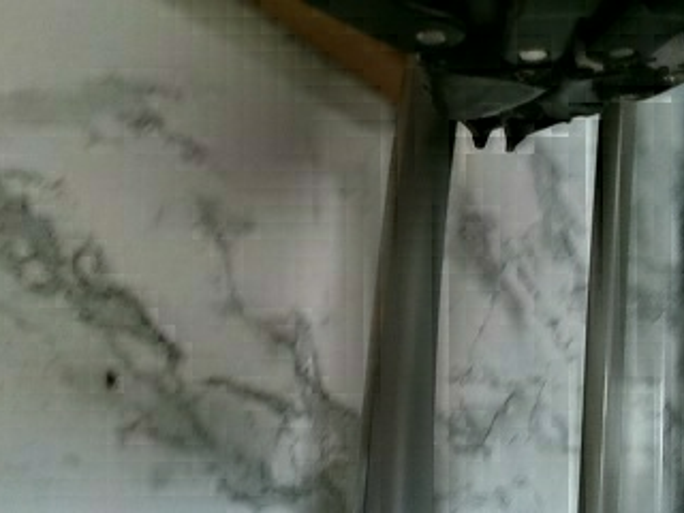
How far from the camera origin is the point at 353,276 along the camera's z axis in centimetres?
21.2

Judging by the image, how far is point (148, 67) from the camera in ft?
0.612

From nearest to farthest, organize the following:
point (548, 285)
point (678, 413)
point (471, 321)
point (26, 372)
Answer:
point (26, 372)
point (471, 321)
point (548, 285)
point (678, 413)

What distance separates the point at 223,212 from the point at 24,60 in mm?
62

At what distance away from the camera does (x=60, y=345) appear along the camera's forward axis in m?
0.169

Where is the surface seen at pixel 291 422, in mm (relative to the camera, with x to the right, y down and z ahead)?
(-15, 49, 196)

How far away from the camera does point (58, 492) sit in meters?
0.164

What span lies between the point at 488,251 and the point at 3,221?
0.513 ft

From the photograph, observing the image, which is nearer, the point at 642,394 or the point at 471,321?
the point at 471,321

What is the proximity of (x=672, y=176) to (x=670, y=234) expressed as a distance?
2.7cm

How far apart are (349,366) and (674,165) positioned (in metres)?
0.194

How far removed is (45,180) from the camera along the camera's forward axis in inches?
6.73

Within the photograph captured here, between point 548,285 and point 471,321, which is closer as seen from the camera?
point 471,321

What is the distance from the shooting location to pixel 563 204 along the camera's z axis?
0.867 ft

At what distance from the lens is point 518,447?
23.9cm

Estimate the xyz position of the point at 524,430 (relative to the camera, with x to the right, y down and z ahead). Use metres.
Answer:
(0.068, 0.064, 0.241)

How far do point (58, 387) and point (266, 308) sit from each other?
0.058 m

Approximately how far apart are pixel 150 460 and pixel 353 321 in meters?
0.071

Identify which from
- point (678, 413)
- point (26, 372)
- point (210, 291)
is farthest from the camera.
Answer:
point (678, 413)

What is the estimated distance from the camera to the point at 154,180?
18.4 centimetres

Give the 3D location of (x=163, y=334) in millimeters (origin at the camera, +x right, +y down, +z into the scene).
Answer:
(-48, 21, 181)

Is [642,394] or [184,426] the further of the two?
[642,394]

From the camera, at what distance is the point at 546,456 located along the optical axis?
0.805ft
